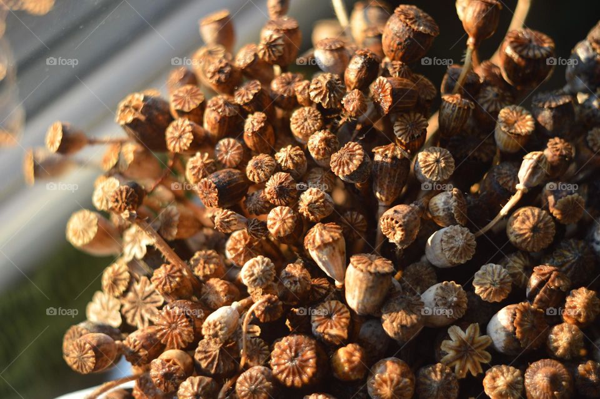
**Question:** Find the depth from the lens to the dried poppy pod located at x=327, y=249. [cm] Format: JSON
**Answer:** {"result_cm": 24.2}

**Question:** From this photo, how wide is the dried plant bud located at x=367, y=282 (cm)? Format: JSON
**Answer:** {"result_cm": 1.3}

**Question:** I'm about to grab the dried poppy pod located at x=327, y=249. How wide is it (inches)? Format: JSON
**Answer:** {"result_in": 0.4}

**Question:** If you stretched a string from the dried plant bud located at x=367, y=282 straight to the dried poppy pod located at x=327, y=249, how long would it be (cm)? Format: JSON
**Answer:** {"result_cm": 1.5}

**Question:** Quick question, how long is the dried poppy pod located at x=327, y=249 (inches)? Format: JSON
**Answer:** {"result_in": 0.7}

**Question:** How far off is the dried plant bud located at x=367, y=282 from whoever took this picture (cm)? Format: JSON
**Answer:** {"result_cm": 23.5}

